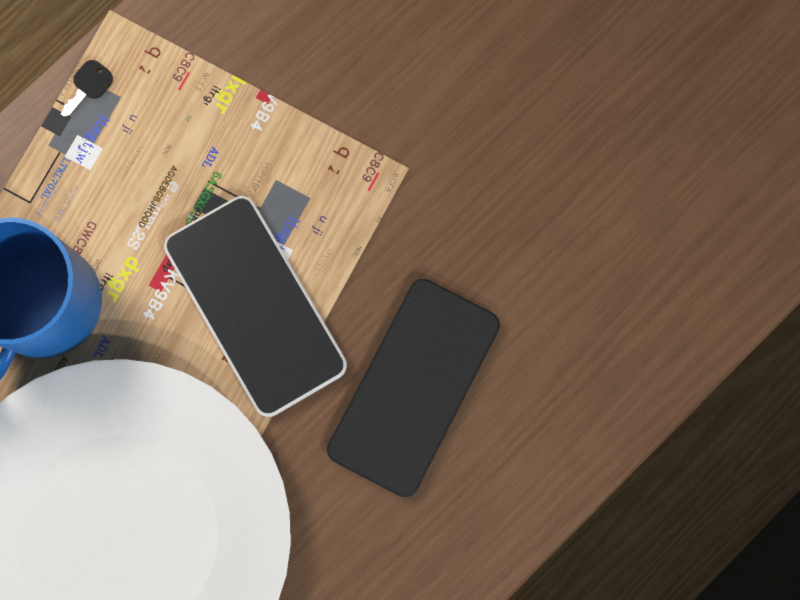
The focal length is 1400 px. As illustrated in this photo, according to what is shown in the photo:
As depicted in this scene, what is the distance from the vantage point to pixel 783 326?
5.793 feet

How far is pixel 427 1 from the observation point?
1055 mm

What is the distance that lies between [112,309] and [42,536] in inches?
6.63

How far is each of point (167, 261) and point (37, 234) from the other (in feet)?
0.328

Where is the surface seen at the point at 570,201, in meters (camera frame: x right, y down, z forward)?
(0.126, -0.073, 1.036)

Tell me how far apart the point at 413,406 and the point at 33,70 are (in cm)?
99.7

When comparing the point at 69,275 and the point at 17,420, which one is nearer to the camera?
the point at 69,275

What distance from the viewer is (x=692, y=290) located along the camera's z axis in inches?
40.47

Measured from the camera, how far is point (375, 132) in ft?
3.414

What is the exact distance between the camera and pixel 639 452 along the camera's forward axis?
1011 millimetres

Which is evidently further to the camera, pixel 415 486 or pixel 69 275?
pixel 415 486

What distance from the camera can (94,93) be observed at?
103.6 cm

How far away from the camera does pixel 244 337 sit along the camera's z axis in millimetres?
1008

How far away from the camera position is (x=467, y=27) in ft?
3.454

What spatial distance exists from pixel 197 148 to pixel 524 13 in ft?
0.871

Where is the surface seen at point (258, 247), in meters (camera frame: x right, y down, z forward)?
(-0.103, -0.038, 1.017)
